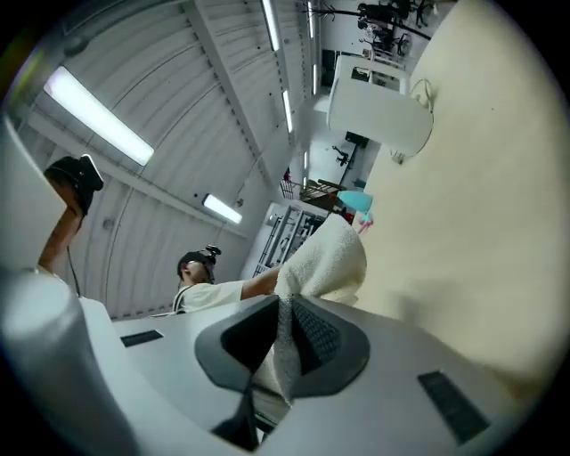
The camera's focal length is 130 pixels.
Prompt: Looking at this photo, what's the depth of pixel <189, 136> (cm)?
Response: 145 cm.

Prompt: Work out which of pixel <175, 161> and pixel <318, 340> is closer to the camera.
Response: Pixel <318, 340>.

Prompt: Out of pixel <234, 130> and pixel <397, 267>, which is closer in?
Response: Pixel <397, 267>.

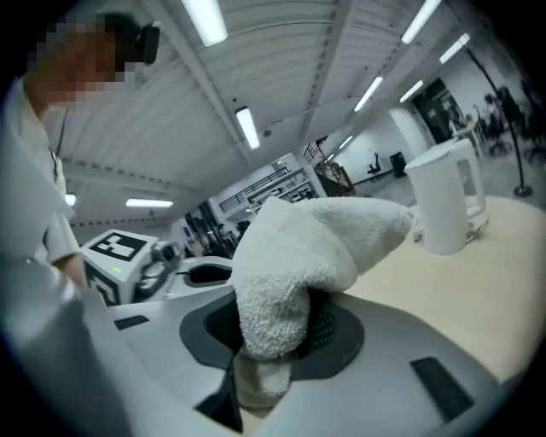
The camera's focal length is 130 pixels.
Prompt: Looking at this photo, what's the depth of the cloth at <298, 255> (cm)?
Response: 8 cm.

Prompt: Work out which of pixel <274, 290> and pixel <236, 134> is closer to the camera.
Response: Pixel <274, 290>.

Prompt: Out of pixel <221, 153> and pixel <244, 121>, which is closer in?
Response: Pixel <244, 121>.

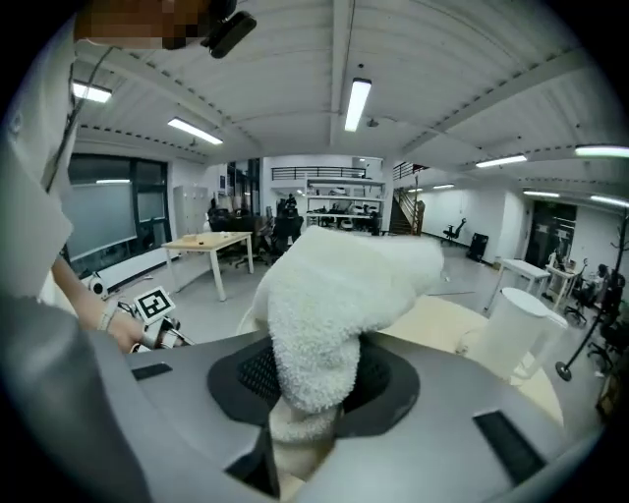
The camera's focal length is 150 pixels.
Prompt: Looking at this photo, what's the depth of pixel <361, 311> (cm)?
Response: 7 cm.

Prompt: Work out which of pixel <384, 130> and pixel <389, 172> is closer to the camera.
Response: Pixel <384, 130>.

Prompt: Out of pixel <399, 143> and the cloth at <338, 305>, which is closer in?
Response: The cloth at <338, 305>.

